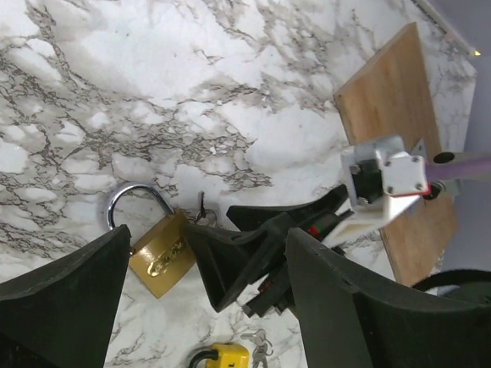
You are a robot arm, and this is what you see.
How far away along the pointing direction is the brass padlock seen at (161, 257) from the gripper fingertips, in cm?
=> 6.1 centimetres
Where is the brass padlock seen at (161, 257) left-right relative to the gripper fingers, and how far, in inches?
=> 1.8 inches left
